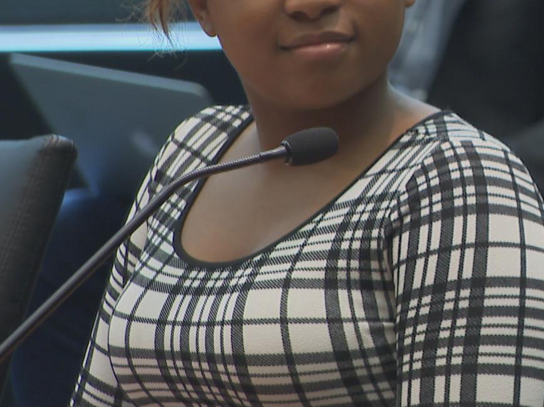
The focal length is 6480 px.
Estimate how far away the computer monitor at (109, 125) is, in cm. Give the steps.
Edge pixels: (11, 70), (211, 104)
Actual size ≈ 15.0 cm
Size in the image = √((211 − 11)² + (104 − 70)²) = 203 px
Distance from the camera = focal length × actual size / size in the image = 6480 × 15.0 / 203 = 478.8 cm
